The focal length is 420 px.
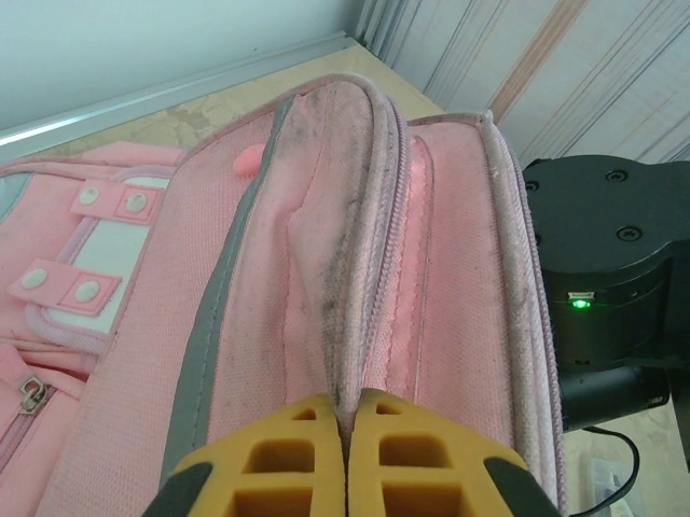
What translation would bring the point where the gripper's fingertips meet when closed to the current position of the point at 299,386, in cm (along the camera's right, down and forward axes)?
(-1.1, -0.1, 1.4)

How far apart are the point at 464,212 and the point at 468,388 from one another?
0.170ft

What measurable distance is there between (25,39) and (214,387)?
454mm

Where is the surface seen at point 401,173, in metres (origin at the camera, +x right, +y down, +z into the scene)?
(0.017, -0.023, 0.118)

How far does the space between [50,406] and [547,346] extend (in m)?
0.256

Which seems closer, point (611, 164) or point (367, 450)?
point (367, 450)

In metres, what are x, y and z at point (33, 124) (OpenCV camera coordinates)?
(-0.304, -0.130, 0.412)

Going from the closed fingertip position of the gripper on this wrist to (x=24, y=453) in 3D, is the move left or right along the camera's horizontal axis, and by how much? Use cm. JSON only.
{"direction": "left", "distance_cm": 16.6}

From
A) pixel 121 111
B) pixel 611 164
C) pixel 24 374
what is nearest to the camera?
pixel 611 164

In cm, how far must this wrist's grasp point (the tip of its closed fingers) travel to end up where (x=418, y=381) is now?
2.3

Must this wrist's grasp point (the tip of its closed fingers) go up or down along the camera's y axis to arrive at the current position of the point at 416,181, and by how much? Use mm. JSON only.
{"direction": "up", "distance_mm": 59}

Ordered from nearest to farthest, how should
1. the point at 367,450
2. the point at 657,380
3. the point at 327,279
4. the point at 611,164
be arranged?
the point at 367,450 < the point at 327,279 < the point at 611,164 < the point at 657,380

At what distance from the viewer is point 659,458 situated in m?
0.399

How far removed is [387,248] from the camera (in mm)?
105

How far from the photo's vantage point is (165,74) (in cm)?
54.1

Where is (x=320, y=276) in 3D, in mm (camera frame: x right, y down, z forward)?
(-5, 5, 113)

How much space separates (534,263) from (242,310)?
84 millimetres

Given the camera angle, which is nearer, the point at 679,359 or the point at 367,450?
the point at 367,450

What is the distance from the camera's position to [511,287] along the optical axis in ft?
0.346

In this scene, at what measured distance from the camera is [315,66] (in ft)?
1.960

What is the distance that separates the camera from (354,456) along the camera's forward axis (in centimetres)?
6.4

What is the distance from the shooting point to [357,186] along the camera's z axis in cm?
12.0

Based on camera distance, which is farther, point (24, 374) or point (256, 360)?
point (24, 374)

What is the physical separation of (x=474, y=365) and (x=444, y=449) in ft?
0.125

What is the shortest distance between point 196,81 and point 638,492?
0.625m

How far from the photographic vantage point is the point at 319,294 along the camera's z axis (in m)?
0.110

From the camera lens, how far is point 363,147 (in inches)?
5.07
